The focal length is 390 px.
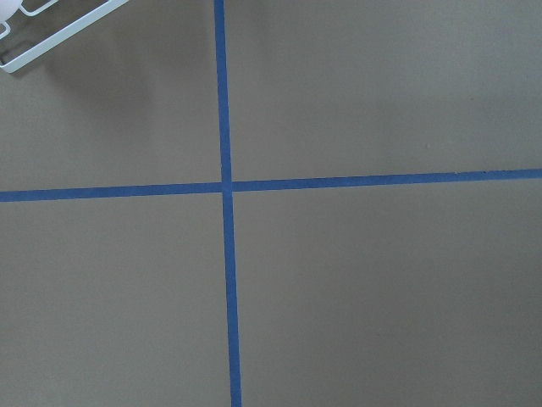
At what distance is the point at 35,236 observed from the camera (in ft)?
1.211

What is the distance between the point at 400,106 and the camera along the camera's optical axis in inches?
15.77

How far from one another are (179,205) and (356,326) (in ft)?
0.681

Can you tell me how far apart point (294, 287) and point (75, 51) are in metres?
0.312

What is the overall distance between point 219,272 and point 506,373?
0.303 meters

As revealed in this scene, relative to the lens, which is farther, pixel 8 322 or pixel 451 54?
pixel 451 54

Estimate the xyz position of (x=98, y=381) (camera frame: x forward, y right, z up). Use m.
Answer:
(0.366, -0.161, -0.163)

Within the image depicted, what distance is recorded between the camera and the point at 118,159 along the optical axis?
378 mm

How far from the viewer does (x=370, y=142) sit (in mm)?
396

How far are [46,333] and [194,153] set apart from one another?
0.217 metres

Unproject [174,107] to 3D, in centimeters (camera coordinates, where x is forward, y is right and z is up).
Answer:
(38.5, -9.4, 9.6)

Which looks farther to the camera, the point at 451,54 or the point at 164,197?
the point at 451,54

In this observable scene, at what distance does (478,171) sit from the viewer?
0.402 metres

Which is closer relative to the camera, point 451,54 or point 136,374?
point 136,374

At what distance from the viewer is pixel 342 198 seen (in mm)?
391

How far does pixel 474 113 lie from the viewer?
0.406 metres

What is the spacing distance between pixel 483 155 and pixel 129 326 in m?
0.389

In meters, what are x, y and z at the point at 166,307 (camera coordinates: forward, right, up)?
(0.374, -0.100, -0.096)

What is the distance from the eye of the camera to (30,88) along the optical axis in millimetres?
377

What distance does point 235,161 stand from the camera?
0.386 metres

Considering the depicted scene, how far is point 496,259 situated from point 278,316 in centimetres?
22.8
